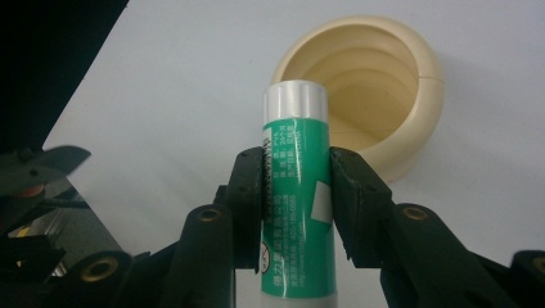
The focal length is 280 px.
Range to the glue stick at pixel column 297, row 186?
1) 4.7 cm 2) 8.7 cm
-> 2) 8.7 cm
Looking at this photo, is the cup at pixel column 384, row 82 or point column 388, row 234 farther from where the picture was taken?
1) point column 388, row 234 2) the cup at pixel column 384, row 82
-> 2) the cup at pixel column 384, row 82
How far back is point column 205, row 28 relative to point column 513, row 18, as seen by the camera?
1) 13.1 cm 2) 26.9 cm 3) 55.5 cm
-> 1) 13.1 cm
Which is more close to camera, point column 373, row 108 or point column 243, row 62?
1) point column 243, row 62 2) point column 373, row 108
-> 2) point column 373, row 108
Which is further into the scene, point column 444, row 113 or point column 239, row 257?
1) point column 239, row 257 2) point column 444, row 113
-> 2) point column 444, row 113
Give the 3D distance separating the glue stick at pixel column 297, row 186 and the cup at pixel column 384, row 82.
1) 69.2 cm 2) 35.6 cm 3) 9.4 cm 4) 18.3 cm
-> 4) 18.3 cm
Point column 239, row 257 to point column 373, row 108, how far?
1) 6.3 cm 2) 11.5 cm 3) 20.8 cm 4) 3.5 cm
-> 3) 20.8 cm
